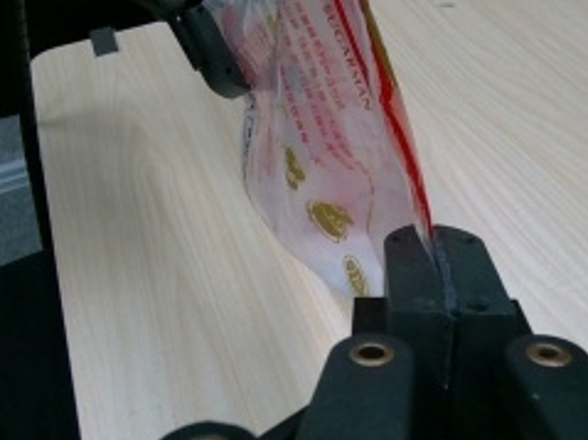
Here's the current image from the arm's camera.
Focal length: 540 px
> How much extra depth does the spot at pixel column 453, row 165 have over the spot at pixel column 439, row 387? (Unit: mm) Format: JSON
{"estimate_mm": 290}
> Between the spot at pixel column 244, row 335 and the spot at pixel column 40, row 102, how much farther out is the latter? (Unit: mm) Format: JSON
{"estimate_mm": 176}
> Let me know the depth of the spot at pixel column 178, row 133. (Unit: mm) Format: JSON
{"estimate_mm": 431}
> How far is the spot at pixel column 564, row 274 from me, looking through this camera? (Unit: mm) Format: JSON
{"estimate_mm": 297}
> Where along the depth axis is the spot at pixel column 584, row 124, counting from the camera? (Unit: mm) Format: JSON
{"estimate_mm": 377}
